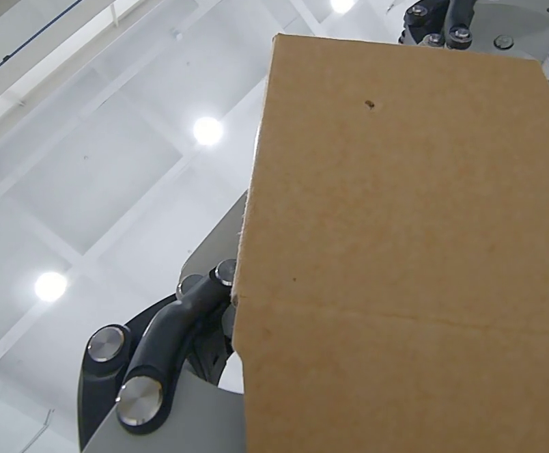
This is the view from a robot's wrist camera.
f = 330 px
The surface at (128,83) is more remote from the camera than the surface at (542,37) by 3.13 metres.
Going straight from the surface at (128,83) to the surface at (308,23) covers 2.09 metres.
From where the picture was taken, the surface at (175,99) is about 3.40 metres away.
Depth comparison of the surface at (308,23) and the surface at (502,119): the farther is the surface at (308,23).
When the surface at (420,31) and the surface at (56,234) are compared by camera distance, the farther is the surface at (56,234).
